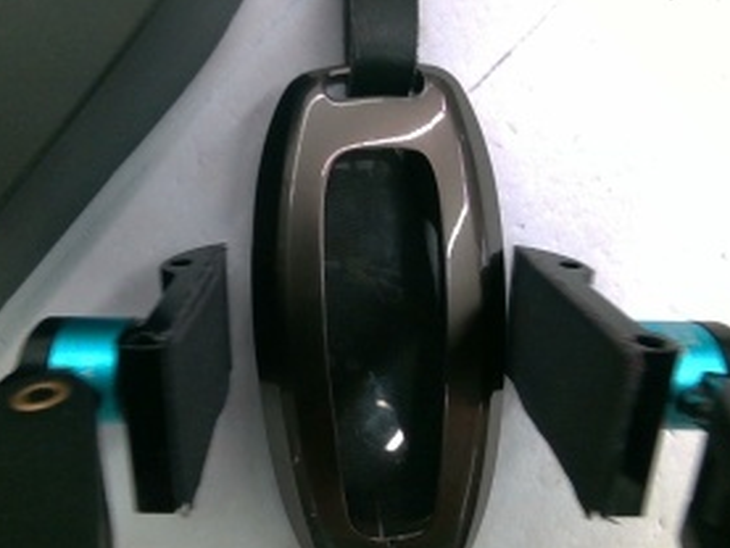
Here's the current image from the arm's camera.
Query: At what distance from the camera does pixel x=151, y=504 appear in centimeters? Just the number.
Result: 6.6
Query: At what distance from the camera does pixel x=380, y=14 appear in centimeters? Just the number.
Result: 8.1
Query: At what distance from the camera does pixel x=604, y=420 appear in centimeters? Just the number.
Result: 7.0
